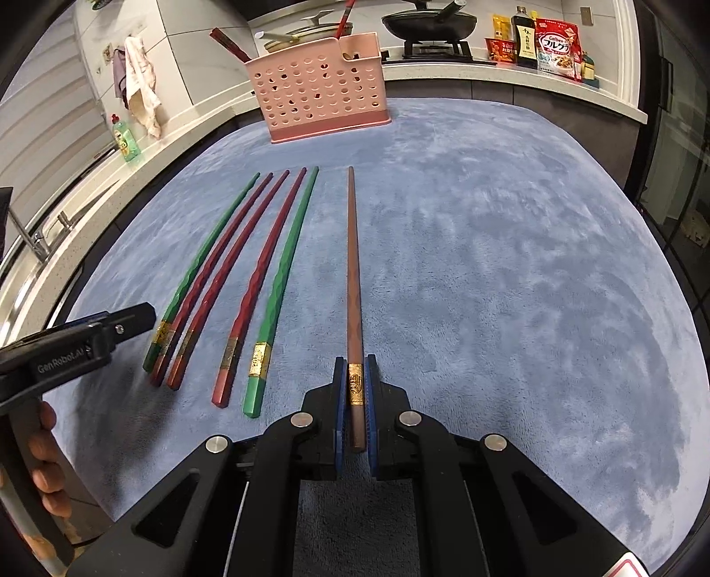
Prompt: Which of pixel (515, 240) and pixel (443, 203) is the camera farther from?
Response: Pixel (443, 203).

Prompt: Which object has the greater depth, pixel (155, 348) or pixel (319, 195)?
Response: Pixel (319, 195).

Prompt: Of pixel (363, 178) and pixel (501, 258), which lies nearer to the camera?
Response: Pixel (501, 258).

Prompt: Please tell me the depth of pixel (549, 265) as seen from the camera.
Response: 14.1 cm.

Prompt: Estimate, in the real 3D scene, the distance from pixel (501, 258) to pixel (549, 265).
Response: 3.4 cm.

Prompt: Roughly how far is pixel (443, 203) from pixel (155, 348) in the actual scene?
Response: 23.2 cm.

